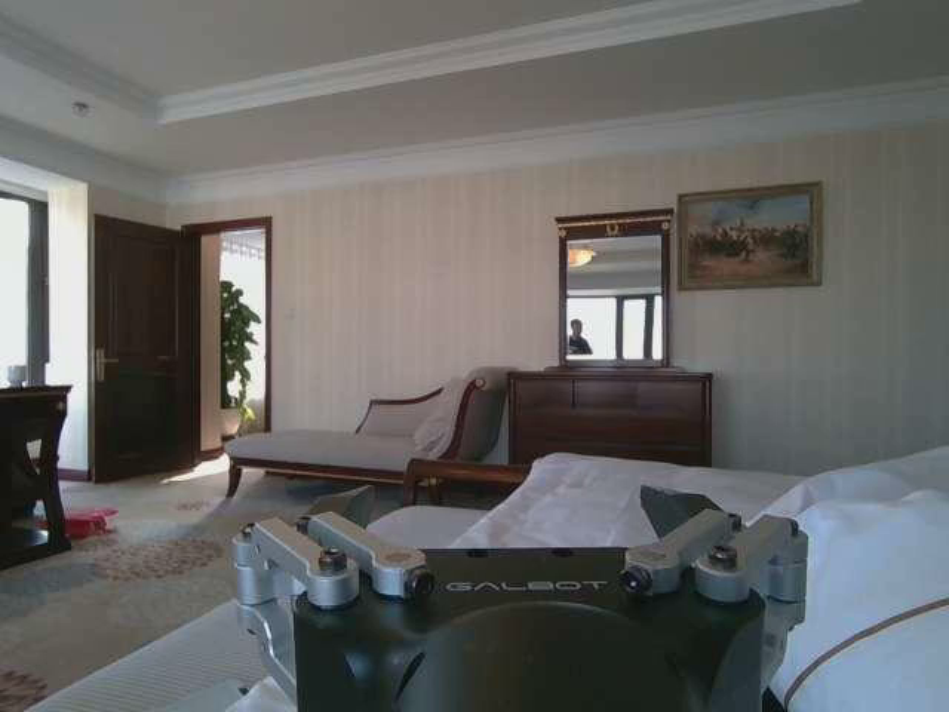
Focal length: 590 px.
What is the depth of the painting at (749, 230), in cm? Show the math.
Real span ≈ 58.9 cm
Edge pixels: (748, 188), (752, 286)
Span in the image = √((752 - 748)² + (286 - 188)²) = 98 px
Depth = focal length × real span / span in the image = 590 × 58.9 / 98 = 354.6 cm
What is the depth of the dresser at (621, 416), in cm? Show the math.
Real span ≈ 112.5 cm
Edge pixels: (509, 415), (710, 417)
Span in the image = √((710 - 509)² + (417 - 415)²) = 201 px
Depth = focal length × real span / span in the image = 590 × 112.5 / 201 = 330.2 cm
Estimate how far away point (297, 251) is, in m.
4.55
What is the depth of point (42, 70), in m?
3.07
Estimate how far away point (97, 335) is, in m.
4.25
